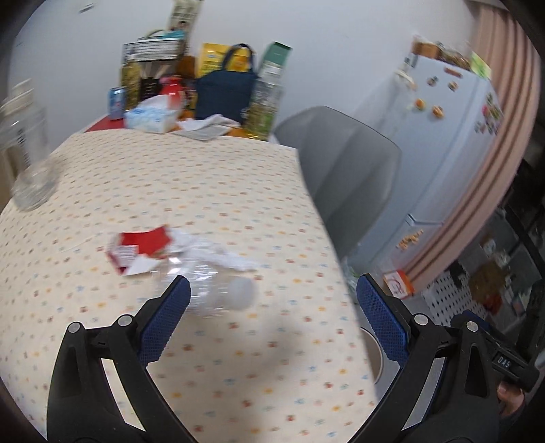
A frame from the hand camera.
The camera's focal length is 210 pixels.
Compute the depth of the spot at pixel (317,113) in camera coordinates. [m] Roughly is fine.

0.70 m

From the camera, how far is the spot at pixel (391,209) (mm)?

1038 mm

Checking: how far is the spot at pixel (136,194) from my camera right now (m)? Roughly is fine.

0.30 m

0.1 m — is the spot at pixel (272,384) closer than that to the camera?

no

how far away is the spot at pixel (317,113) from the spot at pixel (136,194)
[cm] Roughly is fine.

67 cm

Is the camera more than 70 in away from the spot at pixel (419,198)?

no

